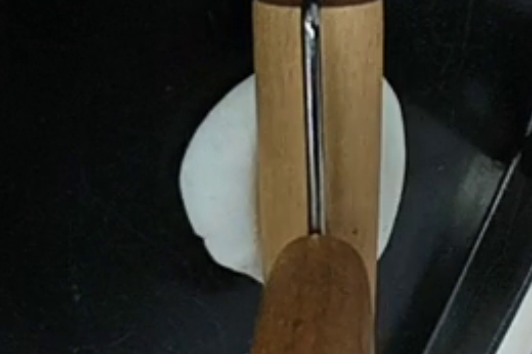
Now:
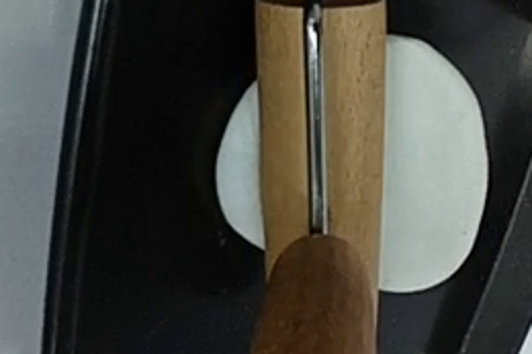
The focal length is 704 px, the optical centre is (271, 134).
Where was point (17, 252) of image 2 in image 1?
out of view
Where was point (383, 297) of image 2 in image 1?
out of view
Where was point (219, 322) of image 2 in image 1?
out of view
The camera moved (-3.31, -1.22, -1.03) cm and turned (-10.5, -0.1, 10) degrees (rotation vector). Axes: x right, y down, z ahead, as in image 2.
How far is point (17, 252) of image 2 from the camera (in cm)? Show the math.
In image 1: out of view, so can't triangulate
Depth by eye ≈ 15.5 cm
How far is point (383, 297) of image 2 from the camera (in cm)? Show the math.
In image 1: out of view, so can't triangulate
Depth by eye ≈ 25.9 cm
